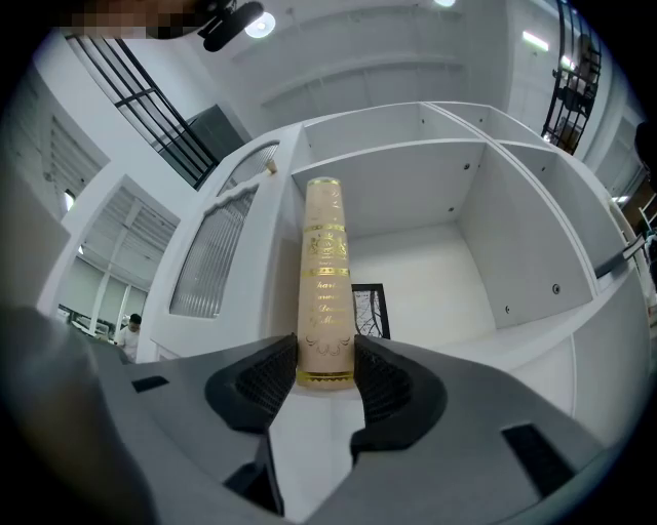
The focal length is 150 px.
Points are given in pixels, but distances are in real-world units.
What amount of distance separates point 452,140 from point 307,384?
15.40 inches

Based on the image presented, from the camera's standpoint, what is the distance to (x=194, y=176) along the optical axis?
163.2cm

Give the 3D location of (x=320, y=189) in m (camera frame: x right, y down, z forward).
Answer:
(-0.006, -0.070, 0.147)

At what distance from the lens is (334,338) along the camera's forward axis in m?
0.102

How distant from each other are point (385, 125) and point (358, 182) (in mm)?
340

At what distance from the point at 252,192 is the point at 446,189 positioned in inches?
16.24

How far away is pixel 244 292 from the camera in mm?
153

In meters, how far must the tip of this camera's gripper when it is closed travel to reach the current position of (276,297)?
0.078

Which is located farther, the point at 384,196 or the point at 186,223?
the point at 186,223

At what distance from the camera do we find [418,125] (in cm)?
37.9

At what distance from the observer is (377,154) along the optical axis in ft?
0.757

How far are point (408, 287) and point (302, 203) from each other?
11.63 inches

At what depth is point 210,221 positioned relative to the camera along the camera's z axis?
28.9cm

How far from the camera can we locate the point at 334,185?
15.2 cm

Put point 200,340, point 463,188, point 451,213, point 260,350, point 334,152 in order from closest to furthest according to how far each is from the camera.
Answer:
point 260,350 < point 200,340 < point 463,188 < point 451,213 < point 334,152

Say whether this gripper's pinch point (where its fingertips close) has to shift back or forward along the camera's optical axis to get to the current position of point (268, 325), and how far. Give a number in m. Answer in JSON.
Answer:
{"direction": "forward", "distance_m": 0.038}

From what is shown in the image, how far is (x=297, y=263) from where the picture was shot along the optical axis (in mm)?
219

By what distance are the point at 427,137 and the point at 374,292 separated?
0.519m

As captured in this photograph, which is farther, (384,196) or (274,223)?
(384,196)

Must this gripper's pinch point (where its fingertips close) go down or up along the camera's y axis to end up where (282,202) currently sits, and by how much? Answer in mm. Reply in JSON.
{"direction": "up", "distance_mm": 139}

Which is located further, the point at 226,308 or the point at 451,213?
the point at 451,213

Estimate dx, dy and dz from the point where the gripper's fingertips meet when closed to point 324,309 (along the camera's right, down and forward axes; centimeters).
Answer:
(0.5, -1.8, 0.1)

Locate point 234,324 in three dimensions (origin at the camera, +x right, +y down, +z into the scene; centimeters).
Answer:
(-9.4, 6.7, 13.8)

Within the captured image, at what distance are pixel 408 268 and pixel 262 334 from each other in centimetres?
34.5

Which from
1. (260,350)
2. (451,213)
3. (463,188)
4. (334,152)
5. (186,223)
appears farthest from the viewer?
(186,223)

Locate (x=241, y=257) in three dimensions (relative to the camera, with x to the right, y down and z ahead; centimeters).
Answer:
(-10.7, -0.2, 18.0)

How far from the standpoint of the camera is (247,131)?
8.000 feet
